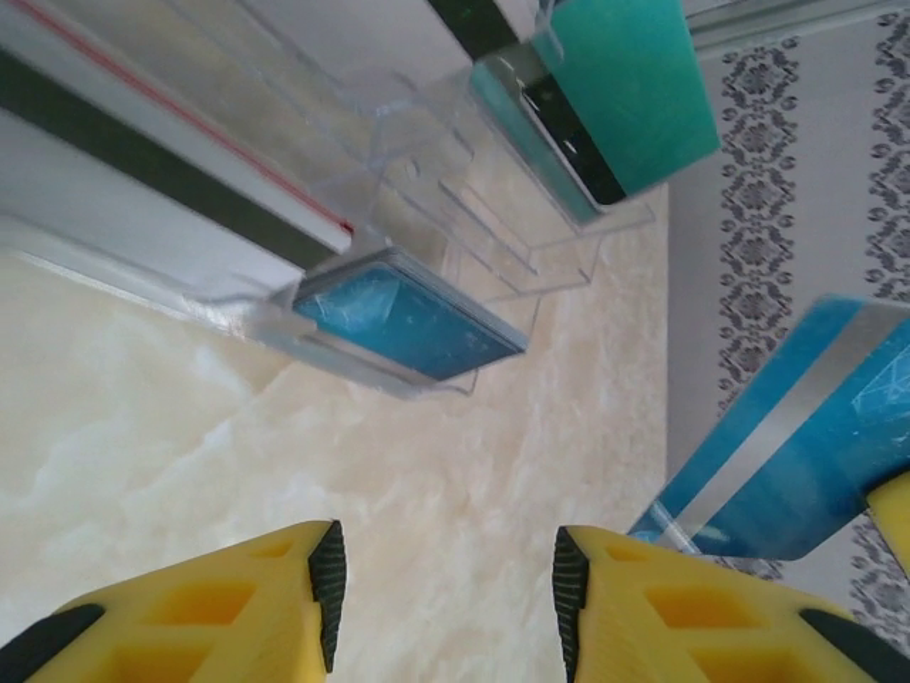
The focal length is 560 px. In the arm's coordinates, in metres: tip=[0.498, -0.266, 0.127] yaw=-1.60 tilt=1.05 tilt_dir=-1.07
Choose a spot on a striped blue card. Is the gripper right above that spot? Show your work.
Striped blue card: pixel (796, 441)
Going straight down, the gripper lands at: (132, 469)
Offset right in the picture ≈ 0.057 m
Offset up in the picture ≈ 0.015 m
Picture right, in the arm's axes = (cos(yaw), sin(yaw)) = (cos(-1.60), sin(-1.60)) = (-0.029, -1.000)
Picture up, in the arm's axes = (-sin(yaw), cos(yaw)) = (1.000, -0.029)
Move = offset right · picture right + offset up · picture up = 0.057 · (-0.029, -1.000) + 0.015 · (1.000, -0.029) = (0.013, -0.057) m
Target = tip + move = (0.498, -0.266) + (0.013, -0.057) = (0.511, -0.323) m
Length of the move = √(0.013² + (-0.057)²) = 0.058 m
Lined up (within 0.02 m)? 0.058 ≥ 0.02, so no
